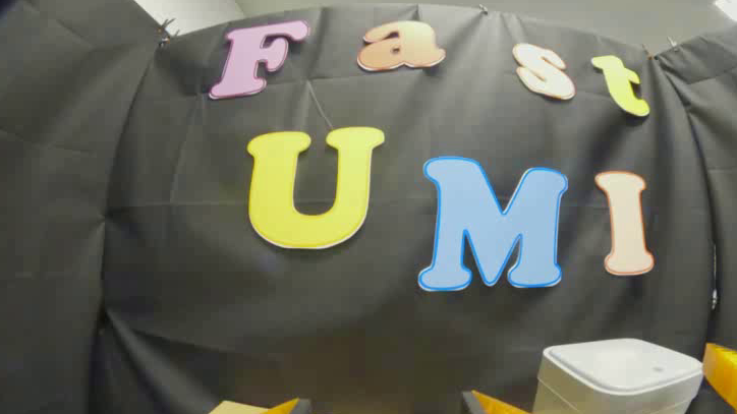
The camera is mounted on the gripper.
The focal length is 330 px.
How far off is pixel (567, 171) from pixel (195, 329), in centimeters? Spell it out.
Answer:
one hundred nineteen centimetres
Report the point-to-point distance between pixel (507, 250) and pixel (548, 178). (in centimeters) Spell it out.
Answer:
twenty-eight centimetres
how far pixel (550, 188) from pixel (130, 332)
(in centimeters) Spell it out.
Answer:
one hundred thirty-six centimetres
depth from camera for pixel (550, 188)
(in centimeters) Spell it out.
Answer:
eighty-two centimetres
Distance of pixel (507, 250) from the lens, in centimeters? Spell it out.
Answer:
seventy-eight centimetres
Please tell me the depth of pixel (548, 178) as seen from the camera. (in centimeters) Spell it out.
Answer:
eighty-three centimetres
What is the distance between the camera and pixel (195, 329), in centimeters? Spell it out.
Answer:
seventy-five centimetres
